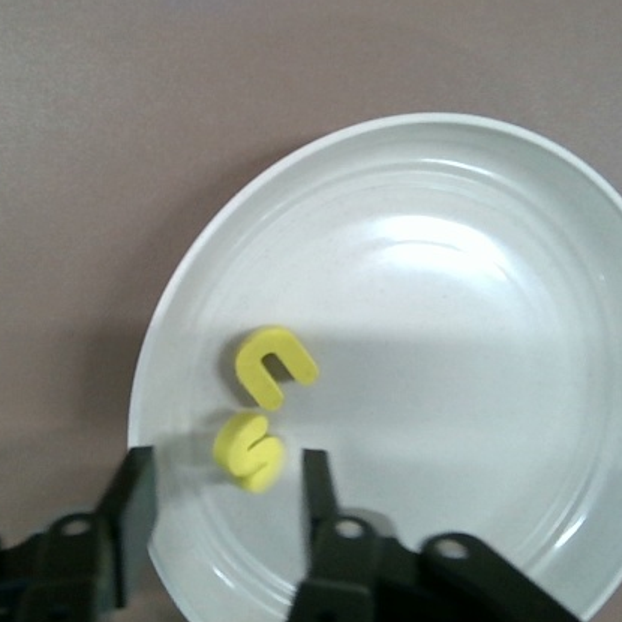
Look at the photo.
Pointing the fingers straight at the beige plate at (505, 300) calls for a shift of 99 mm right and 43 mm up.
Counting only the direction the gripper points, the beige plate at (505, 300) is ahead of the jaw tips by 54 mm.
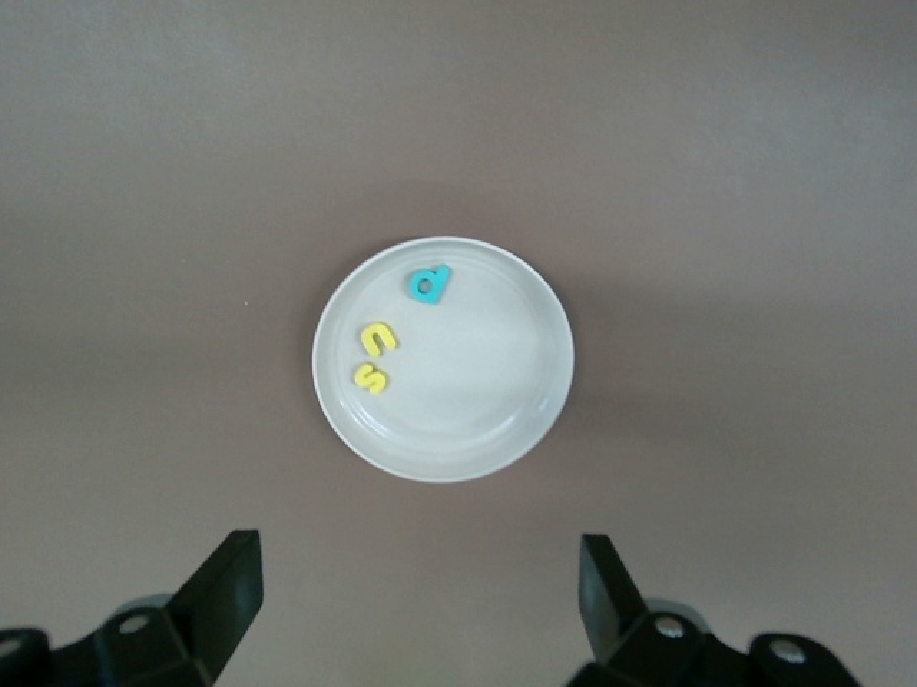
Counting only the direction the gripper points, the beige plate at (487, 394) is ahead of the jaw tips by 290 mm.
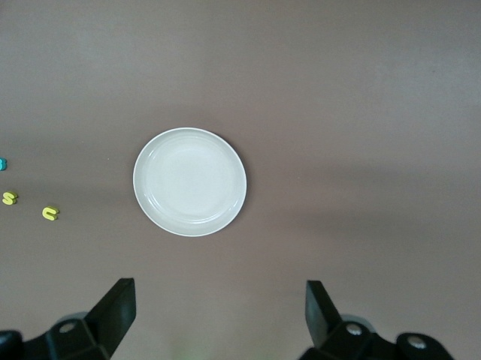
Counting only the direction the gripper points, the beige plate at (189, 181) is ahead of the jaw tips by 369 mm.
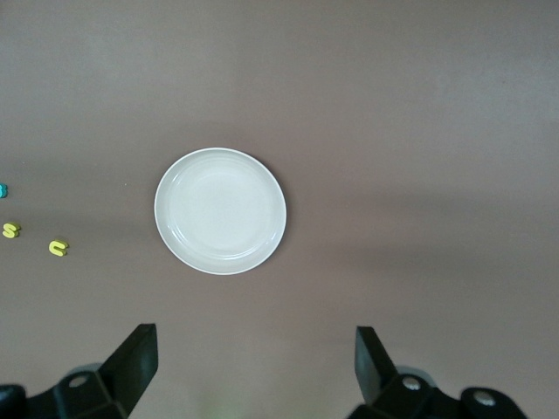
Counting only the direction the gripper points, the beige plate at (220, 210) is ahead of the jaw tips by 369 mm.
